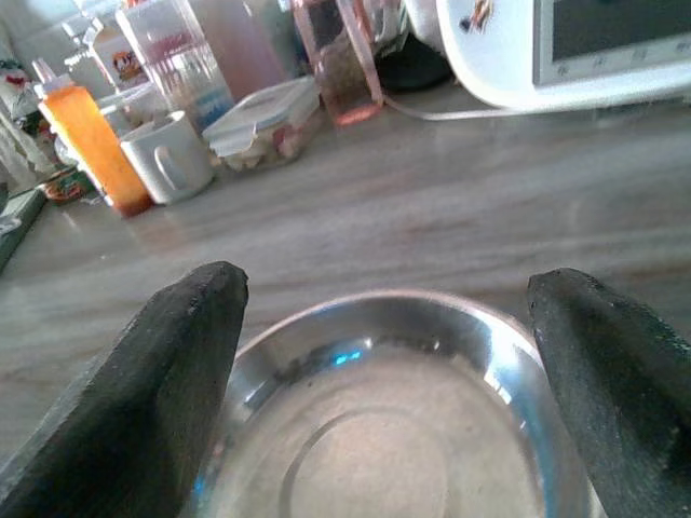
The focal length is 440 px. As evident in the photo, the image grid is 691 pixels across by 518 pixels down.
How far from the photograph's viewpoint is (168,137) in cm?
48.8

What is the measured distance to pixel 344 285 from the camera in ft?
0.914

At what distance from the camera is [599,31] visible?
0.329 meters

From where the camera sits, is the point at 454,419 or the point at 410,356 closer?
the point at 454,419

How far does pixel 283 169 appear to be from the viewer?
0.493 metres

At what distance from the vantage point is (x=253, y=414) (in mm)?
216

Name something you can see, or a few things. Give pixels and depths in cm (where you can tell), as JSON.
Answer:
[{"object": "white mug", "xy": [173, 160], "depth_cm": 49.5}, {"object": "orange squeeze bottle", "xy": [92, 140], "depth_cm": 49.8}, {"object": "lidded clear container", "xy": [265, 124]}]

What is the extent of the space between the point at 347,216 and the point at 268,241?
0.227 feet

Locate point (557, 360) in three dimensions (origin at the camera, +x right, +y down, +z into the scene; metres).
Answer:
(0.042, 0.022, 0.088)

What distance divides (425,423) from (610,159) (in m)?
0.226

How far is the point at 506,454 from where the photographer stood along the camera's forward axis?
0.161m

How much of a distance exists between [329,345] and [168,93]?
18.88 inches

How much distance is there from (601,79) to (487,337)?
0.251m

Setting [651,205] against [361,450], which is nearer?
[361,450]

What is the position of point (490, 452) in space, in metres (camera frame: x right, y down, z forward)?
(0.053, 0.075, 0.163)

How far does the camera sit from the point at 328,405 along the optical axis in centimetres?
20.6

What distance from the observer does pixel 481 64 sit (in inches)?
14.77

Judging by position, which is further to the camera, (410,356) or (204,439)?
(410,356)
